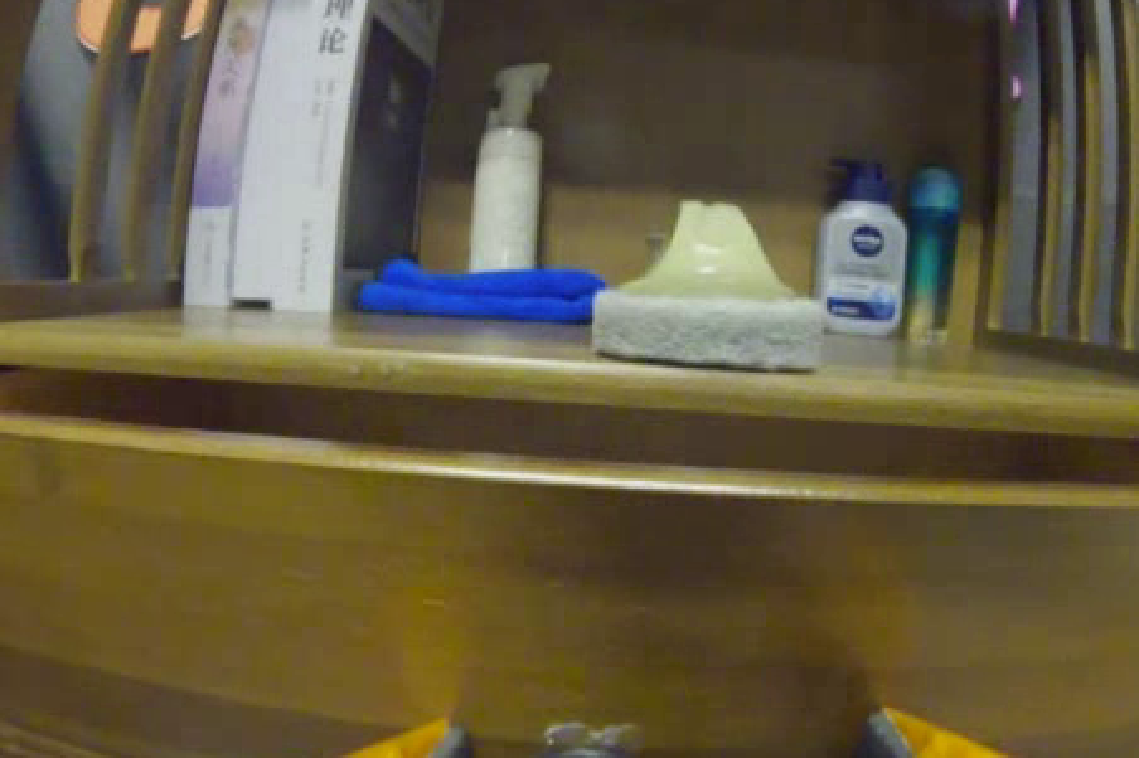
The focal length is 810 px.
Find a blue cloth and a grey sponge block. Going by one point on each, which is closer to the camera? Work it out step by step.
Blue cloth: pixel (538, 295), depth ≈ 42.8 cm
Grey sponge block: pixel (706, 333), depth ≈ 23.4 cm
Depths: 23.4 < 42.8
Closer to the camera: grey sponge block
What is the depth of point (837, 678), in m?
0.139
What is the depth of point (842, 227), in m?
0.537
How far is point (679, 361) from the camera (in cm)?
24.1
